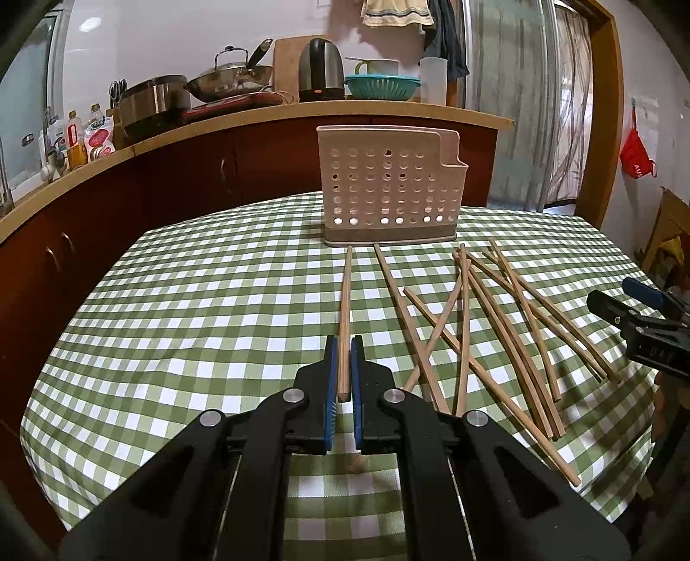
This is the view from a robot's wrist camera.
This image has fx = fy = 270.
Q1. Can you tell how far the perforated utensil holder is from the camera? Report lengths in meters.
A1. 0.293 metres

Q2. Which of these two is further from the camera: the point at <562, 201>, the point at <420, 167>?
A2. the point at <562, 201>

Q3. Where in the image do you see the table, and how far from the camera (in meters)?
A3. <194, 302>, 0.254 metres

